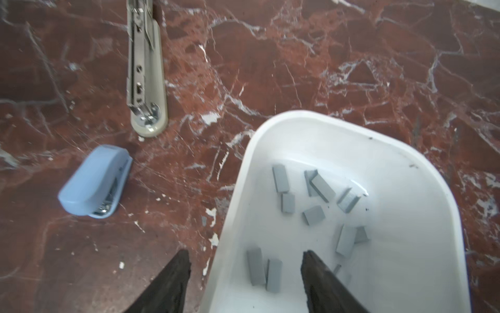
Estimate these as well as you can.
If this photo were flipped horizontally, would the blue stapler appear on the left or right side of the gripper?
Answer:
right
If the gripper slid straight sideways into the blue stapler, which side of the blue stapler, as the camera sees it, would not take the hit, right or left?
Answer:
left
